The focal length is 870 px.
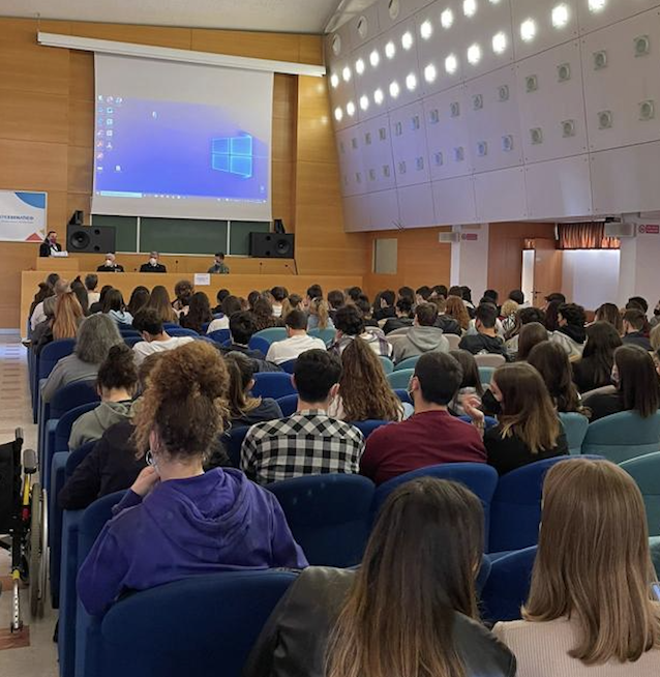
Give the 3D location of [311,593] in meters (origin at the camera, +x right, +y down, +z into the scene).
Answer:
(-0.03, 0.46, 1.54)

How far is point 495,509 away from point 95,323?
272 cm

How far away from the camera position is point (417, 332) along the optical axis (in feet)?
23.7

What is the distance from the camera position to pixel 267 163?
1905 cm

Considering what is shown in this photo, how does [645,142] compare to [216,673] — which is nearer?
[216,673]

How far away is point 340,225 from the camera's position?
20.0m

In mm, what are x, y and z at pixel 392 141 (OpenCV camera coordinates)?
(1202, -3786, 16746)

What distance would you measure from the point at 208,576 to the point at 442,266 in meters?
16.8

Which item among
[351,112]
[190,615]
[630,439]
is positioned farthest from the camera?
[351,112]

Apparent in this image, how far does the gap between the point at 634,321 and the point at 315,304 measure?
328cm

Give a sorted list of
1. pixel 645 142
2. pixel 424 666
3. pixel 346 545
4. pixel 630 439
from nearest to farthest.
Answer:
1. pixel 424 666
2. pixel 346 545
3. pixel 630 439
4. pixel 645 142

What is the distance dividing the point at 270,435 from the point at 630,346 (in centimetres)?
231

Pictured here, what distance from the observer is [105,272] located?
619 inches

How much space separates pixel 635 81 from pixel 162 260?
34.3 feet

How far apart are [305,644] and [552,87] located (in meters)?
11.6

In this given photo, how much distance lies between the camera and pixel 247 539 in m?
2.25

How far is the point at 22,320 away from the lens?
14.9 m

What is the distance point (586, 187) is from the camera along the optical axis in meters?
12.2

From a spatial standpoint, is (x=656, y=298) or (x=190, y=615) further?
(x=656, y=298)

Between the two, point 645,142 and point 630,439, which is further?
point 645,142

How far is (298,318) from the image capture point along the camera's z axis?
6.74 meters

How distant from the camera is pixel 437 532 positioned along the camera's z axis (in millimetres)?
1499

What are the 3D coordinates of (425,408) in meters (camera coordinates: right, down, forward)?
(0.41, 0.30, 3.69)
